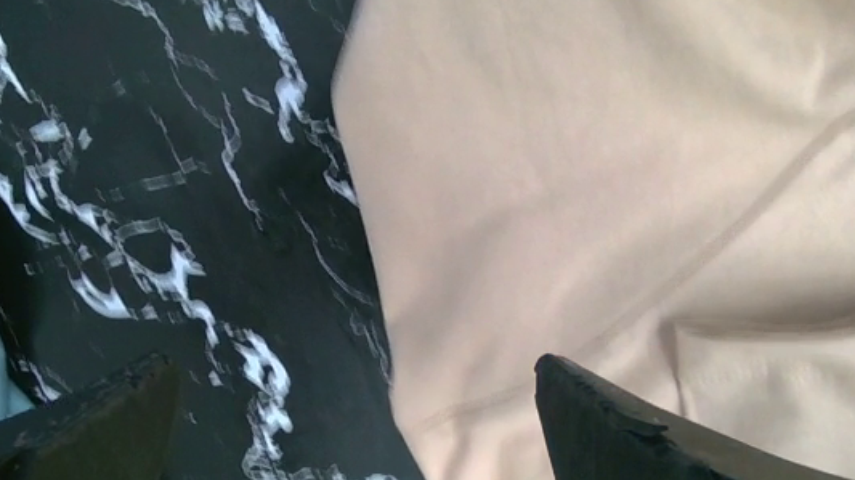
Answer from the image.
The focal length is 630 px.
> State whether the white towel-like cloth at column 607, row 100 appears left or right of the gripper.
Right.
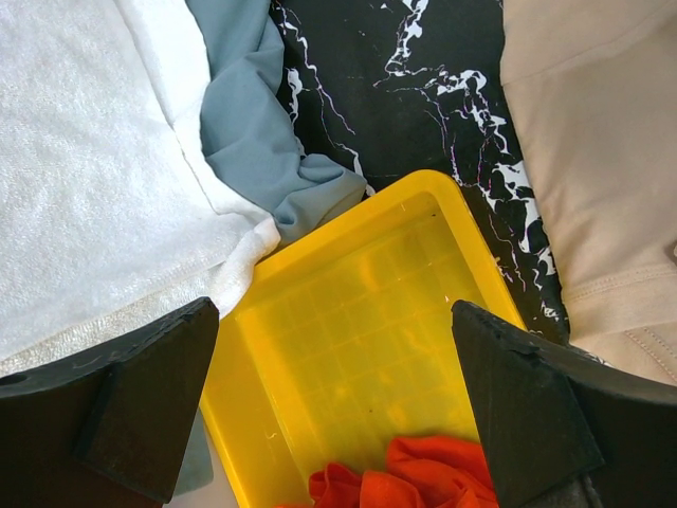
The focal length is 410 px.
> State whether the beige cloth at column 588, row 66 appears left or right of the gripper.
Right.
